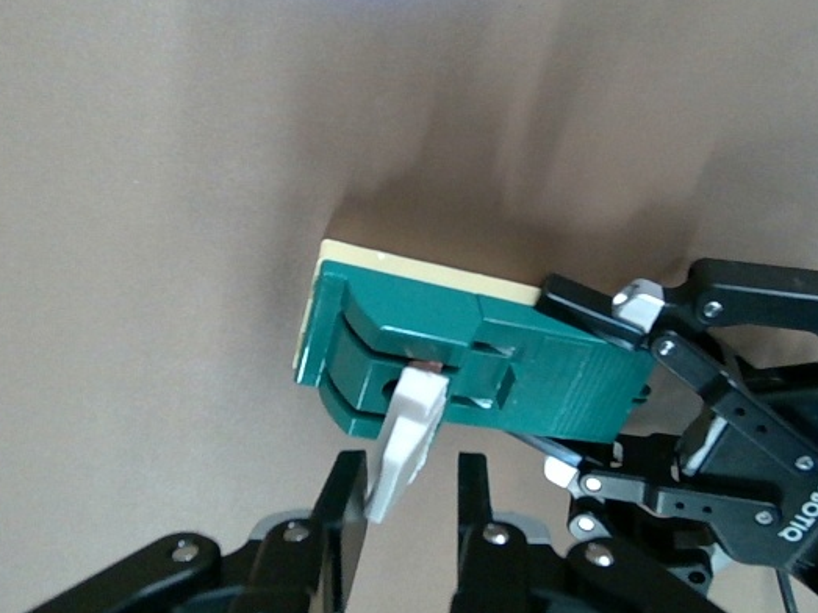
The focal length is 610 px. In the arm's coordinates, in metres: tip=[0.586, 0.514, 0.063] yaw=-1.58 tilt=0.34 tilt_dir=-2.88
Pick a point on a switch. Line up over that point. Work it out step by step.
Switch: pixel (468, 354)
Where the gripper would land: (415, 488)
Offset right in the image ≈ 0.019 m
Offset up in the image ≈ 0.020 m
Image right, in the arm's axes = (cos(yaw), sin(yaw)) = (cos(-1.58), sin(-1.58)) = (-0.009, -1.000)
Image up, in the arm's axes = (-sin(yaw), cos(yaw)) = (1.000, -0.009)
Move = offset right × image right + offset up × image up = 0.019 × (-0.009, -1.000) + 0.020 × (1.000, -0.009) = (0.020, -0.019) m
New position = tip + move = (0.586, 0.514) + (0.020, -0.019) = (0.606, 0.495) m
Length of the move = √(0.020² + (-0.019)²) = 0.028 m
Lined up before the move (within 0.02 m)? 0.028 ≥ 0.02, so no
